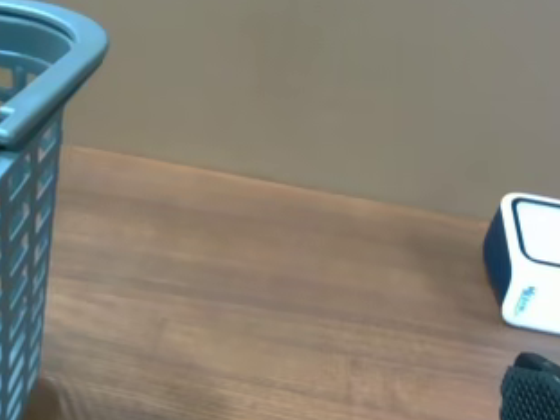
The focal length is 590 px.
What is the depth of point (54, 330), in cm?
50.3
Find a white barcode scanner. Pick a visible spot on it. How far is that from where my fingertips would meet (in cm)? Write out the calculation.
Where the fingertips would meet: pixel (200, 388), depth ≈ 9.5 cm
White barcode scanner: pixel (541, 255), depth ≈ 56.0 cm
Ahead = object depth − fingertip depth = 56.0 − 9.5 = 46.5 cm
Right of the fingertips ≈ 32.4 cm
Down from the fingertips ≈ 3.7 cm
Total distance = √(ahead² + right² + down²) = √(46.5² + 32.4² + 3.7²) = 56.8 cm
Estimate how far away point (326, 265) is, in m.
0.62
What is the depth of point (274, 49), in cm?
67.3
